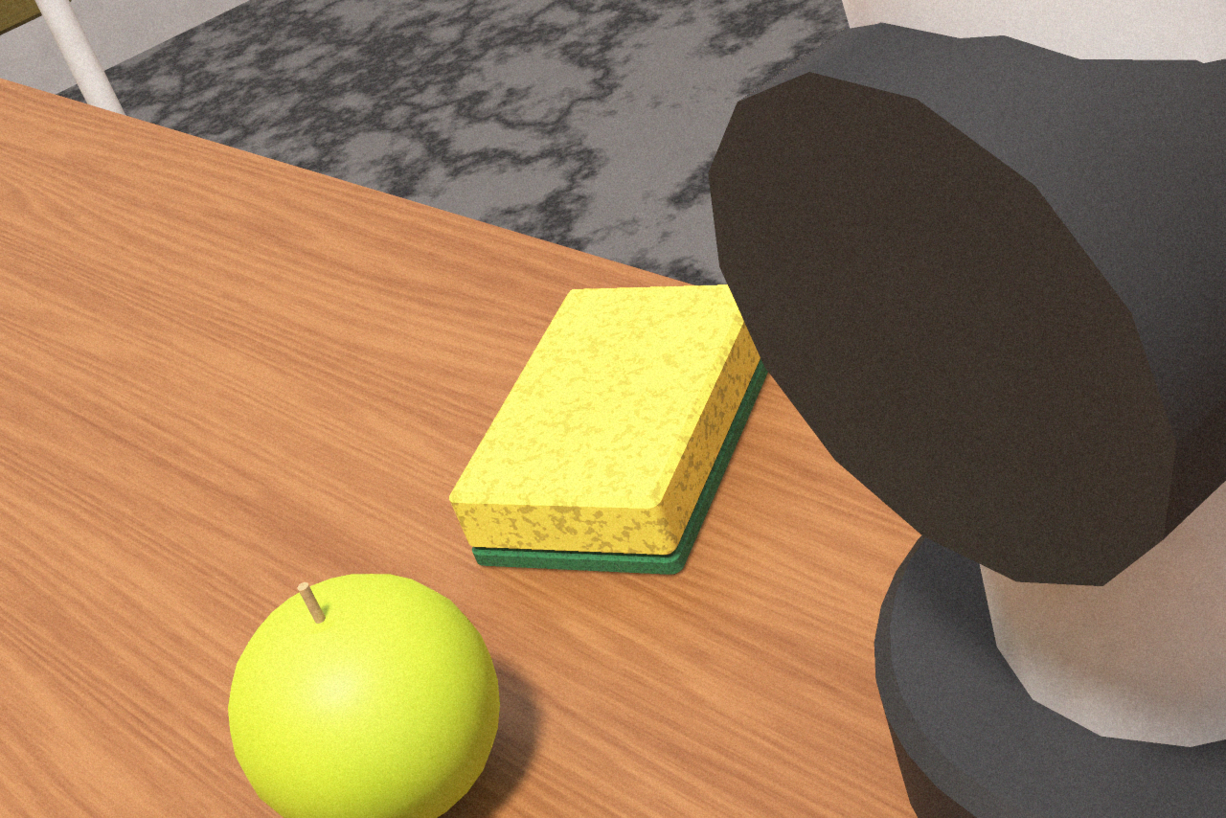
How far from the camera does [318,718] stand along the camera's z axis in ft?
1.23

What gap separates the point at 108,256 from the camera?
685mm

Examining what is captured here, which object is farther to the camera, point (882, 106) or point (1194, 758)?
point (1194, 758)

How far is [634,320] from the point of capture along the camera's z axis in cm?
50.2

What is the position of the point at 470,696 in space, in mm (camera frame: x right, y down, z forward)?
(-31, 63, 388)

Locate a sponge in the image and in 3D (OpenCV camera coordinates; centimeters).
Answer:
[614,433], at (0.0, 0.6, 46.3)

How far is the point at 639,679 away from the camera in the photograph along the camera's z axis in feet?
1.40

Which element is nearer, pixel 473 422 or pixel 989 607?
pixel 989 607

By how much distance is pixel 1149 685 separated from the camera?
0.32 metres

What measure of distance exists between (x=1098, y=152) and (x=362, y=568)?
0.973 ft

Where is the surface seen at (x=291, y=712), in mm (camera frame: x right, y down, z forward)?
(-68, 64, 377)

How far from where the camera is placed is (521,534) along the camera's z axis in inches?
18.17

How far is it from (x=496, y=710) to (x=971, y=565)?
0.362 ft

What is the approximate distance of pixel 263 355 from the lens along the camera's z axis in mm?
594

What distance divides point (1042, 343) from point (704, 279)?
198.0 centimetres

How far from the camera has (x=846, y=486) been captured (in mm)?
461

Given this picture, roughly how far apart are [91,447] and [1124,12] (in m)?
0.42

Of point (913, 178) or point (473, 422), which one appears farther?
point (473, 422)
